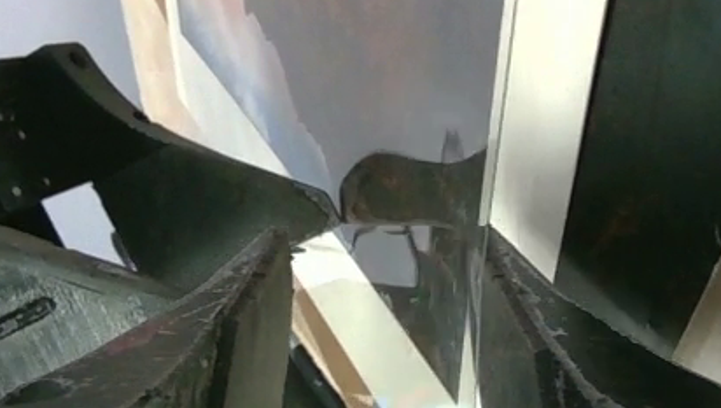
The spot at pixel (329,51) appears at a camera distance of 9 in.
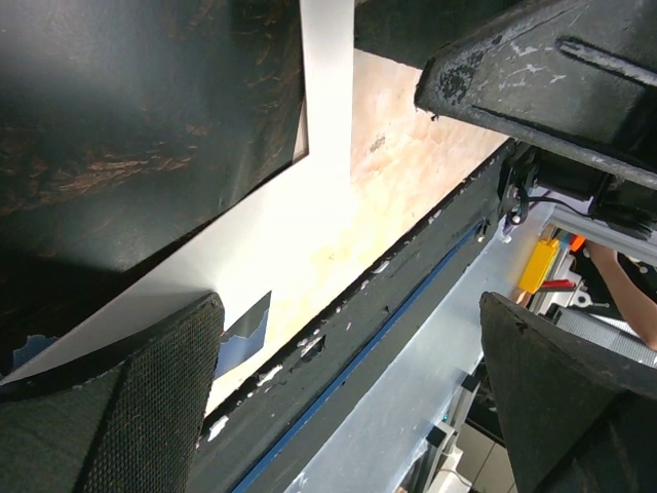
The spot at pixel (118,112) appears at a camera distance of 4 in.
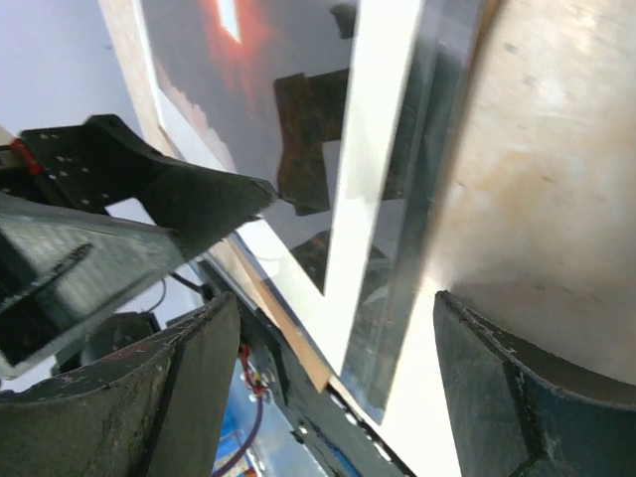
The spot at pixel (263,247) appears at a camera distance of 12 in.
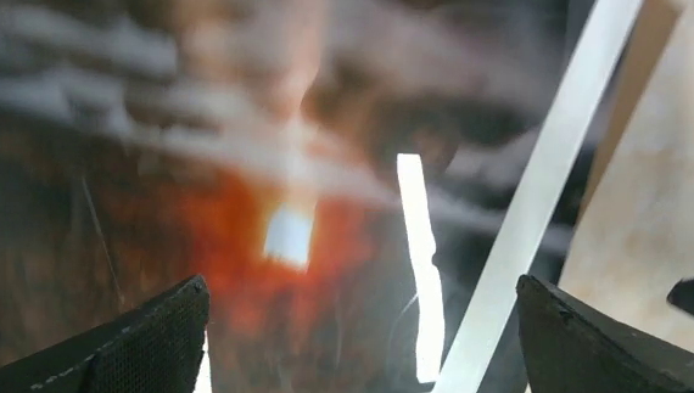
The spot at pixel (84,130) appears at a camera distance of 8 in.
